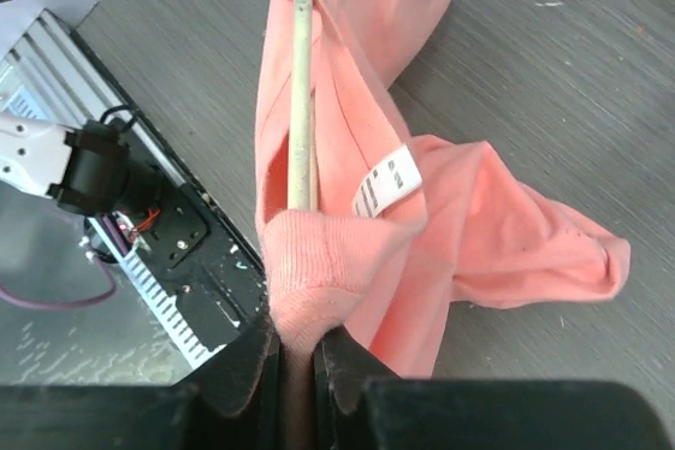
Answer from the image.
Give me a length estimate for the white label at (395, 177).
1. 1.1 inches 2. 2.2 inches
1
How far away does the white label at (395, 177) sit from the point where this was shot?
1. 1.2 inches 2. 2.1 inches 3. 6.6 inches 4. 3.7 inches
3
